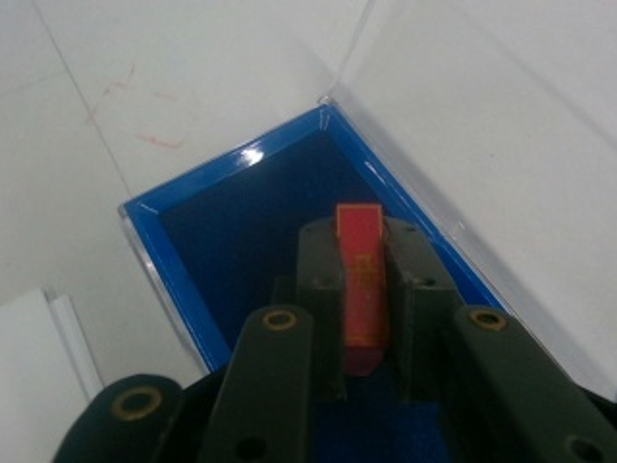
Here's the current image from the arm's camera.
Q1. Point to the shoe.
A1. Not in frame.

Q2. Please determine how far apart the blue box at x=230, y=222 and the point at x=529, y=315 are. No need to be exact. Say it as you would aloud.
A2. Eleven centimetres.

